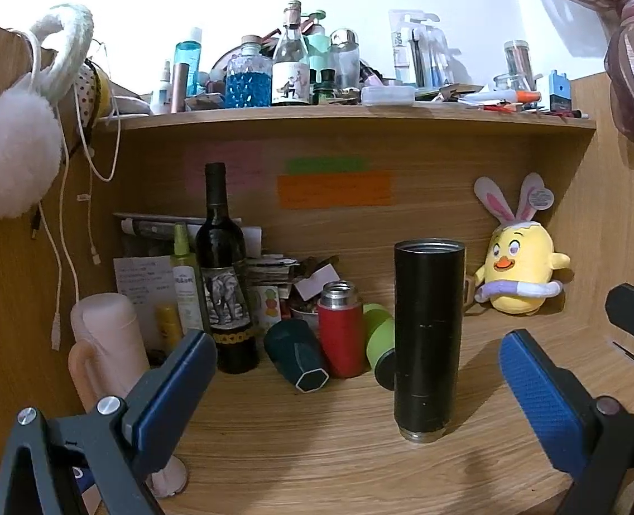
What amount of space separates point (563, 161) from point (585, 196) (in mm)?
89

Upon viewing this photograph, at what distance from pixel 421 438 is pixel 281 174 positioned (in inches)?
19.01

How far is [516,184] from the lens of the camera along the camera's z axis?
636 mm

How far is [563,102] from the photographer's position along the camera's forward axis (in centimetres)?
44.3

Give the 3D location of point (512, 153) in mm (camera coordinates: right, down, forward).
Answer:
(412, -219, 618)

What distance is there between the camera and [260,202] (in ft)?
2.02

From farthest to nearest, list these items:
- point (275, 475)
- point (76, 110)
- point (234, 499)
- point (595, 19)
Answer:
point (595, 19)
point (76, 110)
point (275, 475)
point (234, 499)

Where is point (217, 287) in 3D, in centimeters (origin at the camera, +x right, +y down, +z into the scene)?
(-13.1, 4.0, 43.9)

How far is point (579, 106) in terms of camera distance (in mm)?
428

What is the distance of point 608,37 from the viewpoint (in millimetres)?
337

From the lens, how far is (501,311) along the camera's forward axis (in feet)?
1.96

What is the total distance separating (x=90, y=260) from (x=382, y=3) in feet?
2.26

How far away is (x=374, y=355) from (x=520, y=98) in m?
0.45

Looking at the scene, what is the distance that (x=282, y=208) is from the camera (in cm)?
62.2

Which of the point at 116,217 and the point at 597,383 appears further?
the point at 116,217

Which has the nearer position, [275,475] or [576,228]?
[275,475]

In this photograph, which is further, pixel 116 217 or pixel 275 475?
pixel 116 217

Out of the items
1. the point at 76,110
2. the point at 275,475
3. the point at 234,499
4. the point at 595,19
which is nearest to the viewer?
the point at 234,499

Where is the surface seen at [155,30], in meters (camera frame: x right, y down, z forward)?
(-0.343, -0.443, 0.523)

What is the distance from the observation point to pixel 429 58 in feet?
1.74

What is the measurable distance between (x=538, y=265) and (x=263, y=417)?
0.51 meters

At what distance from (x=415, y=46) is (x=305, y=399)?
60.5cm

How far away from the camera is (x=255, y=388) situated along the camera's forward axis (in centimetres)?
44.0
